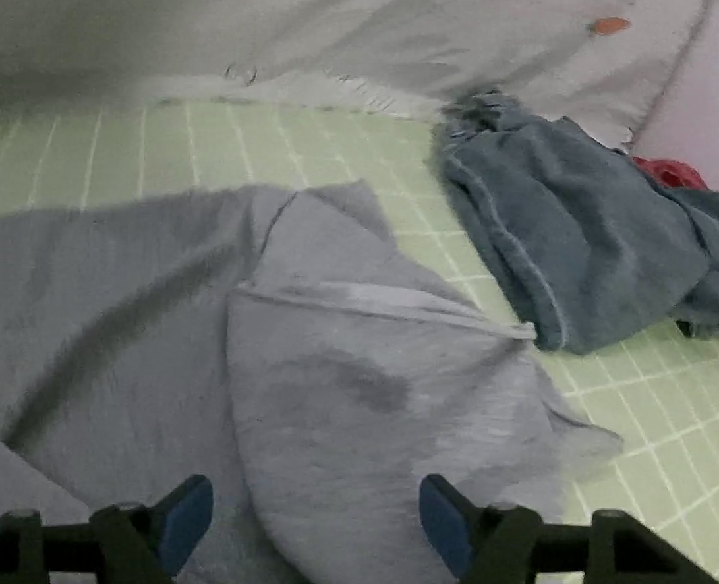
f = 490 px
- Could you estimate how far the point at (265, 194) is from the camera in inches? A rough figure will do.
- About 12 inches from the camera.
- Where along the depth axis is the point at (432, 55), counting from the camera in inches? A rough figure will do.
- It's 18 inches away.
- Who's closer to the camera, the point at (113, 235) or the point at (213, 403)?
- The nearer one is the point at (213, 403).
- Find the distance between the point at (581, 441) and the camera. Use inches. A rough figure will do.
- Looks like 9 inches.
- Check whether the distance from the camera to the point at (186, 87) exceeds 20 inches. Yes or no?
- No
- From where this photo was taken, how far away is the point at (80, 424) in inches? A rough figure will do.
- Close to 7 inches.
